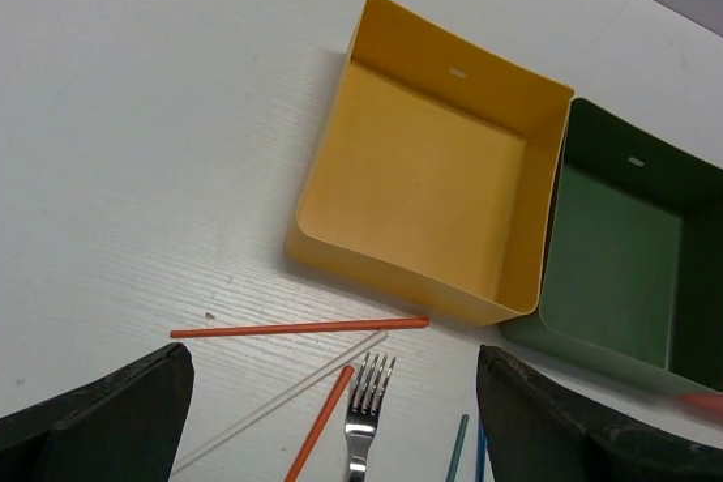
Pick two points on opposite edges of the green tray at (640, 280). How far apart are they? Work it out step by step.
Real size ≈ 20.4 cm
Edges: (609, 376), (681, 152)
Size in pixels = √((681 − 609)² + (376 − 152)²) = 235 px
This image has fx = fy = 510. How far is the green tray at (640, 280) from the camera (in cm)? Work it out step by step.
Depth = focal length × real size ÷ size in pixels = 510 × 20.4 ÷ 235 = 44.3 cm
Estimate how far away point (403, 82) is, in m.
0.442
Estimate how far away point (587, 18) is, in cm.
53.0
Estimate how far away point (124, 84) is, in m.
0.374
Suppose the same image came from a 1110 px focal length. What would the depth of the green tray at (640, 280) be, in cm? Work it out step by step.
Depth = focal length × real size ÷ size in pixels = 1110 × 20.4 ÷ 235 = 96.4 cm
